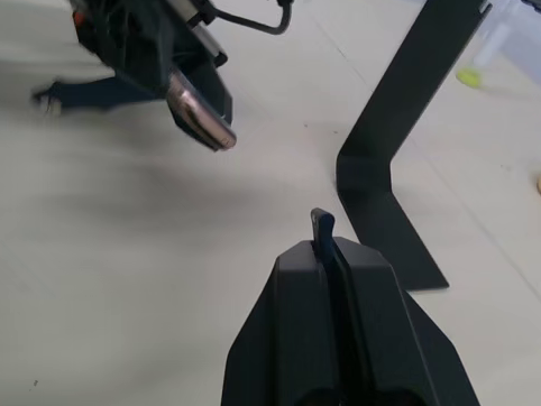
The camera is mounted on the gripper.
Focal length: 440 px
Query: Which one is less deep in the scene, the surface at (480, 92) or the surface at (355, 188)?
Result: surface at (355, 188)
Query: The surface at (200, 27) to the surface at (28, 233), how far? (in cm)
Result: 13.7
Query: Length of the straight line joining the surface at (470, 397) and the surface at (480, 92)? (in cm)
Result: 62.9
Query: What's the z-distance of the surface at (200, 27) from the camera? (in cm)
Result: 22.8
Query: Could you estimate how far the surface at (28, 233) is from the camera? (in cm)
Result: 22.5
